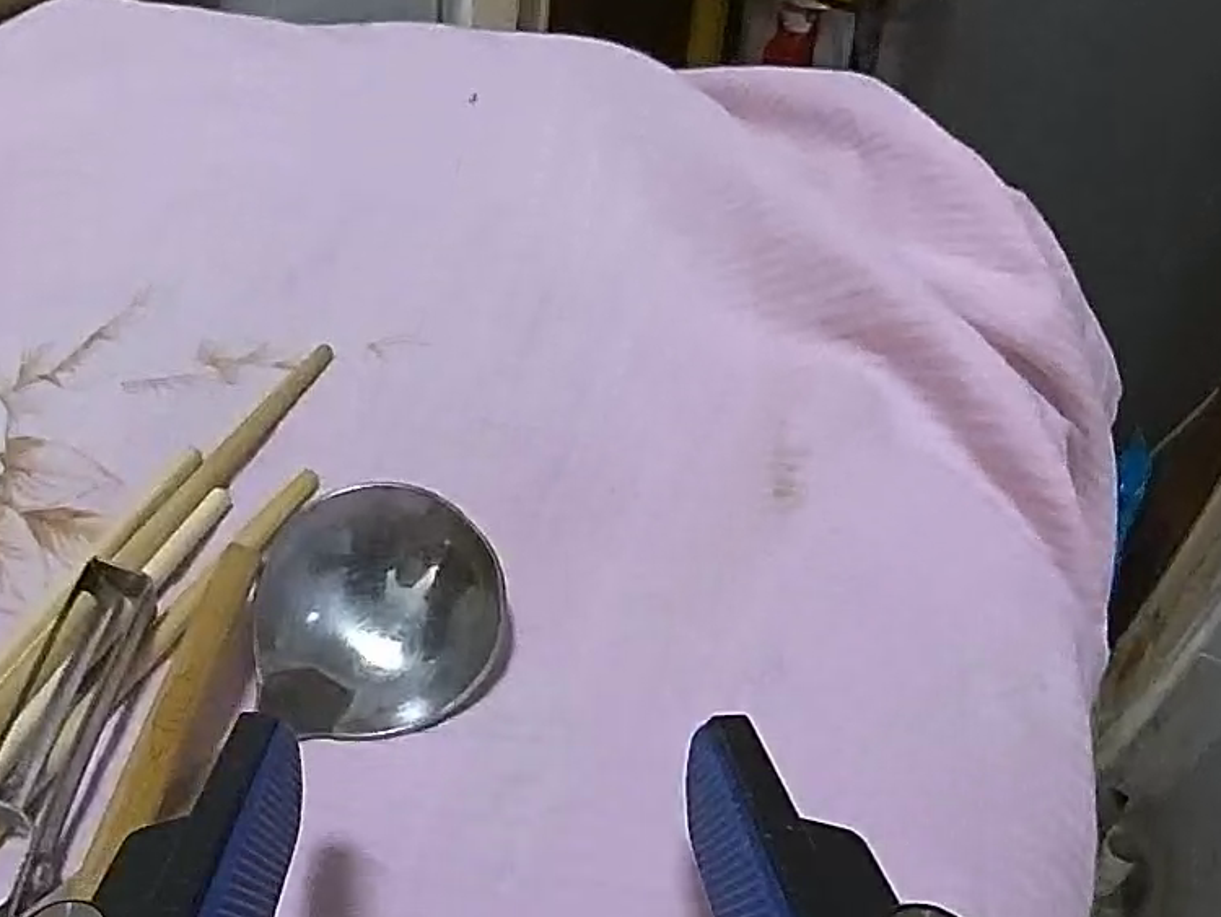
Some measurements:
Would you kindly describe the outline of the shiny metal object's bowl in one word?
Round
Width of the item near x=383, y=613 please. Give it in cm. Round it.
4 cm
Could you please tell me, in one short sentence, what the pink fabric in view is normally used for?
It is normally used for covering a surface such as a table.
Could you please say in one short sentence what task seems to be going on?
A gripper seems to be getting ready to pick up or arrange utensils.
